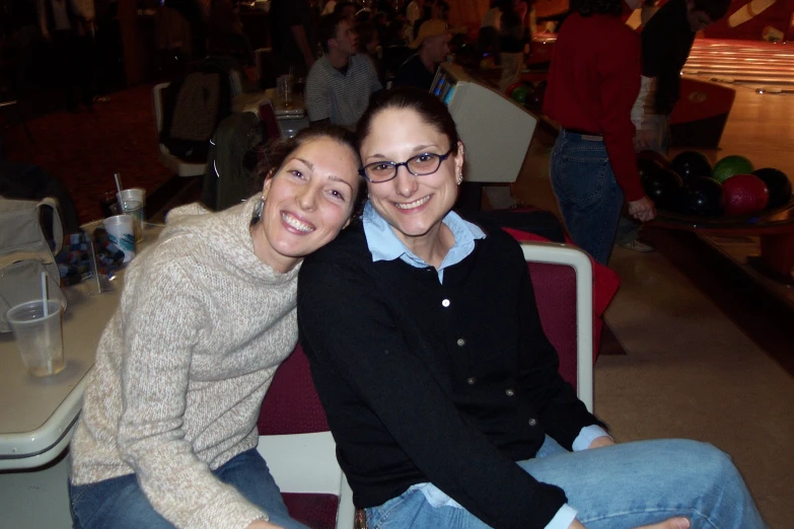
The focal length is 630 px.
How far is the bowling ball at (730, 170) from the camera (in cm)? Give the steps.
Opposite edges: (712, 175), (751, 162)
Real size ≈ 28.8 cm
Size in the image = sqrt((751 - 712)^2 + (175 - 162)^2) = 41 px
Distance = focal length * real size / size in the image = 630 * 28.8 / 41 = 442.5 cm
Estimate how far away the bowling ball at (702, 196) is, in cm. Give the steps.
Opposite edges: (681, 196), (722, 196)
Real size ≈ 24.3 cm
Size in the image = 722 - 681 = 41 px
Distance = focal length * real size / size in the image = 630 * 24.3 / 41 = 373.4 cm
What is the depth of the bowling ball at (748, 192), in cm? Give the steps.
Opposite edges: (722, 195), (769, 195)
Real size ≈ 28.2 cm
Size in the image = 769 - 722 = 47 px
Distance = focal length * real size / size in the image = 630 * 28.2 / 47 = 378.0 cm
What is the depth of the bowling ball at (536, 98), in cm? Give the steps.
Opposite edges: (542, 80), (536, 112)
Real size ≈ 39.0 cm
Size in the image = sqrt((542 - 536)^2 + (112 - 80)^2) = 33 px
Distance = focal length * real size / size in the image = 630 * 39.0 / 33 = 744.5 cm
